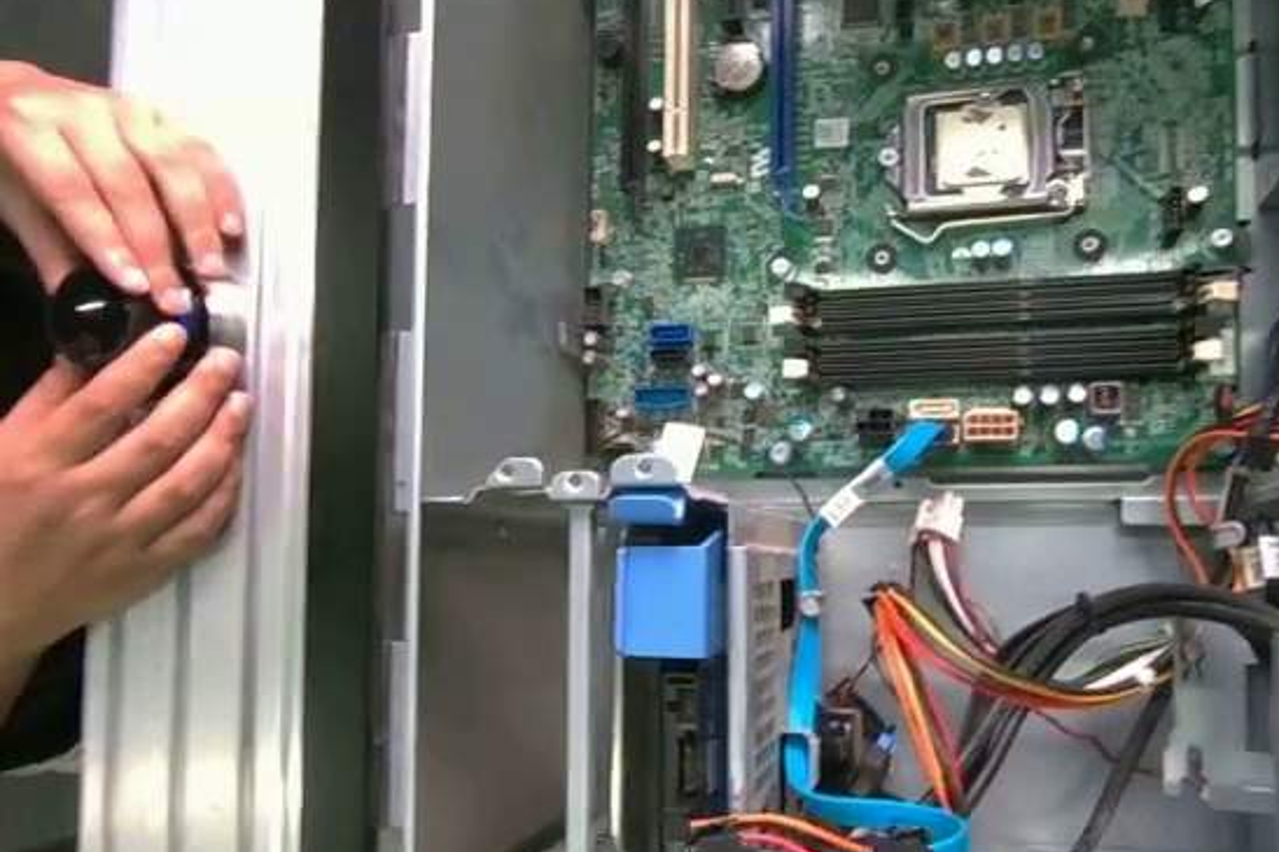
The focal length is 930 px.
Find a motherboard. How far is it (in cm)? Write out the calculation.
Pixel: (911, 183)
Endpoints: (591, 213), (1235, 213)
Size in pixels = 1235 - 591 = 644 px
True size: about 24.6 cm
Depth = focal length * true size / size in pixels = 930 * 24.6 / 644 = 35.5 cm
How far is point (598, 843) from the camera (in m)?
0.232
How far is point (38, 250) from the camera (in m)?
0.406
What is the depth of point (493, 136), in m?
0.316
